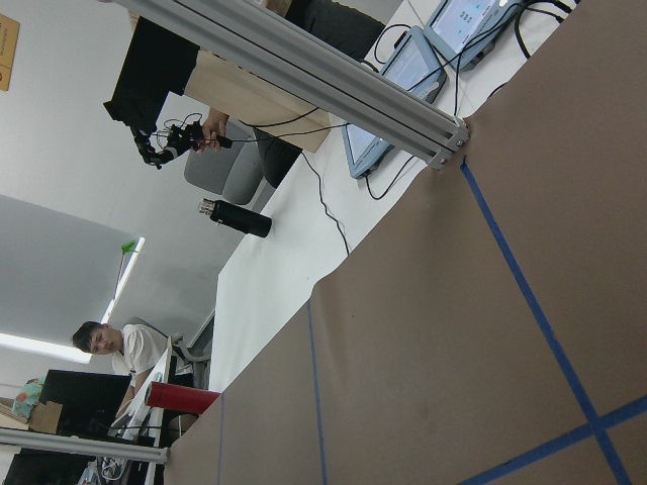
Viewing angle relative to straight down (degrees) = 64 deg
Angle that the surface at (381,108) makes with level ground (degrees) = 90 deg
